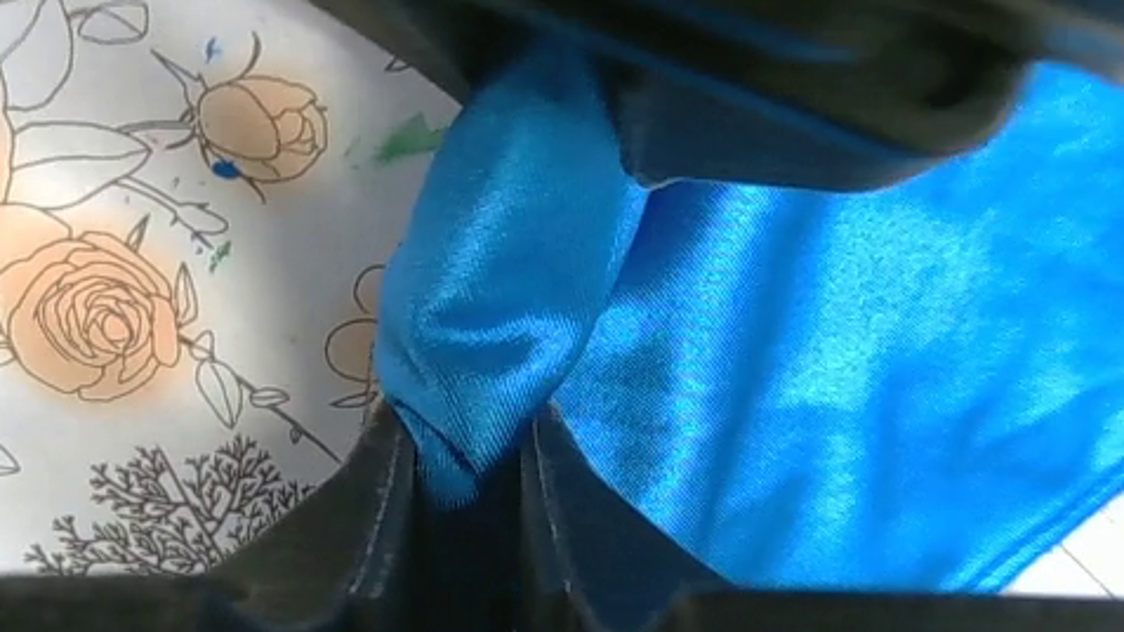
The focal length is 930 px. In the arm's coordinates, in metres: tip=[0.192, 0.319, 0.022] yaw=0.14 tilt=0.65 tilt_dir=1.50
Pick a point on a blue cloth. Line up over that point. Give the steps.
Blue cloth: at (884, 390)
Where the gripper would land: (470, 419)
Offset right in the picture ≈ 0.077 m
Offset up in the picture ≈ -0.003 m
Picture right, in the arm's axes = (cos(yaw), sin(yaw)) = (cos(0.14), sin(0.14)) = (0.990, 0.140)
Picture up, in the arm's axes = (-sin(yaw), cos(yaw)) = (-0.140, 0.990)
Move = offset right * picture right + offset up * picture up = 0.077 * (0.990, 0.140) + (-0.003) * (-0.140, 0.990) = (0.077, 0.008) m
Goal = tip + move = (0.192, 0.319) + (0.077, 0.008) = (0.269, 0.327) m
Distance to move = sqrt(0.077^2 + 0.008^2) = 0.077 m
Already lined up (within 0.02 m)? 0.077 >= 0.02, so no
